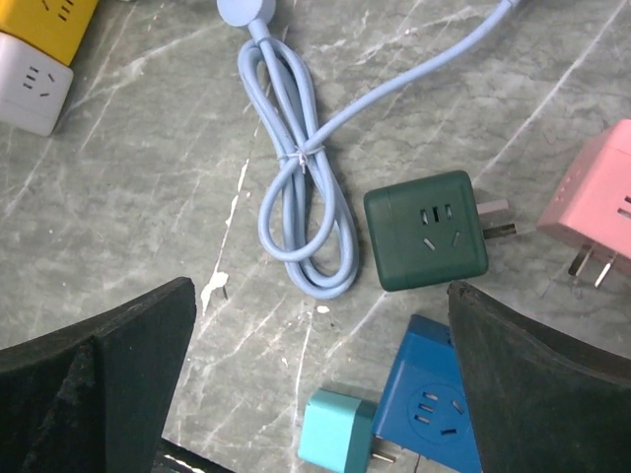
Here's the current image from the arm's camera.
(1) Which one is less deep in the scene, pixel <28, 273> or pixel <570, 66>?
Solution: pixel <570, 66>
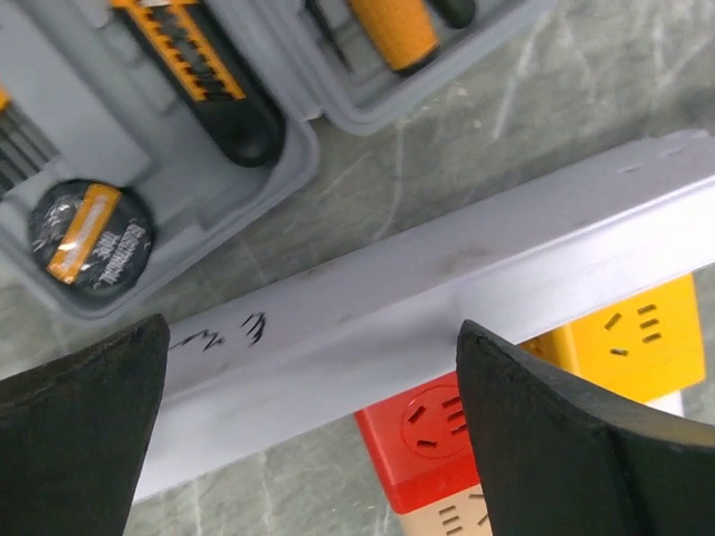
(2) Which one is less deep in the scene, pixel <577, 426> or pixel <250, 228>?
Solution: pixel <577, 426>
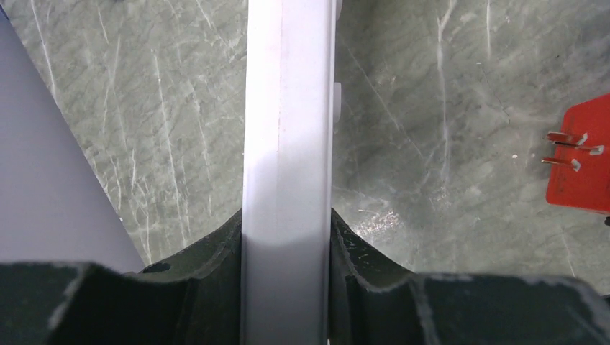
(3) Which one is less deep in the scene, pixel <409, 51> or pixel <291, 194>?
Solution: pixel <291, 194>
